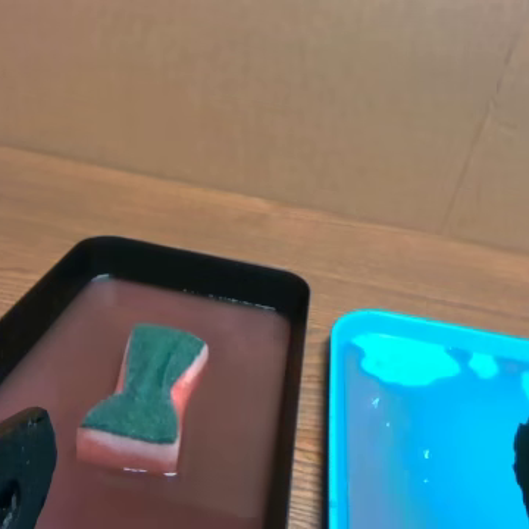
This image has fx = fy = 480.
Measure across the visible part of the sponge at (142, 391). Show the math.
Actual span ~ 9.2 cm
Edges: (122, 468), (160, 326)
Apparent span = sqrt((160 - 122)**2 + (468 - 326)**2) = 147 px
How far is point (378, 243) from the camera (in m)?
0.567
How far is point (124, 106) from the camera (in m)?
0.588
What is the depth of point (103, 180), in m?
0.586
